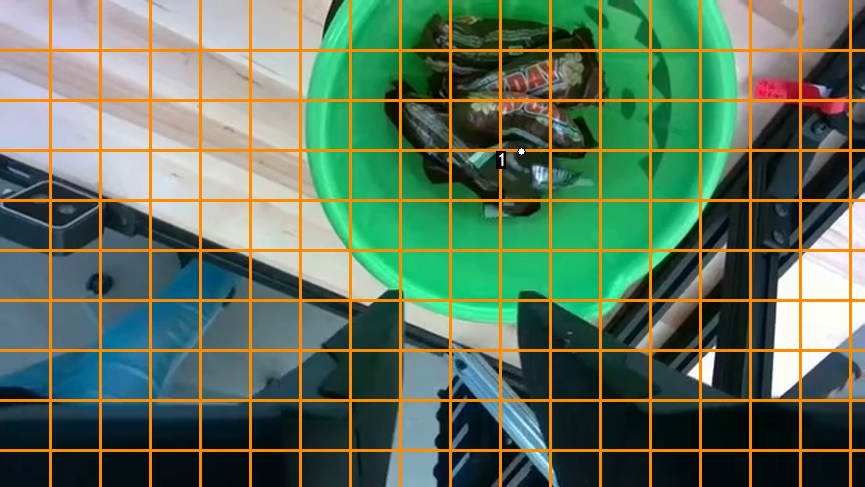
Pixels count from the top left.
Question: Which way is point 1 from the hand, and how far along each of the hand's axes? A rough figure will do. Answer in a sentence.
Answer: Shift 0.04 m to the right, 0.02 m up and 0.14 m forward.

